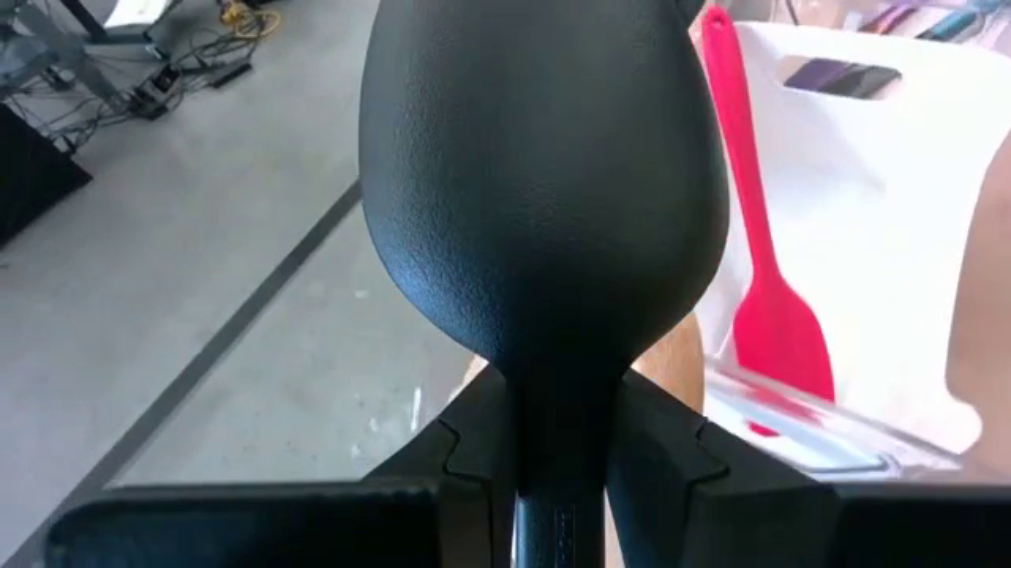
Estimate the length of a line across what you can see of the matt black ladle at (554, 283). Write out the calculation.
Actual size ≈ 5.4 cm
Opposite edges: (397, 283), (706, 283)
Apparent size = 706 − 397 = 309 px
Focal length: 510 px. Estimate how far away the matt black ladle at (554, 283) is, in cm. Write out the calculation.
Distance from the camera = focal length × actual size / apparent size = 510 × 5.4 / 309 = 8.9 cm
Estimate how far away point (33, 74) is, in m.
2.009
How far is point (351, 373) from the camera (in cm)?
127.6
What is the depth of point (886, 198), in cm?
26.3
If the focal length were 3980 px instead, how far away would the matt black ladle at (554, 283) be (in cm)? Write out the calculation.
Distance from the camera = focal length × actual size / apparent size = 3980 × 5.4 / 309 = 69.6 cm
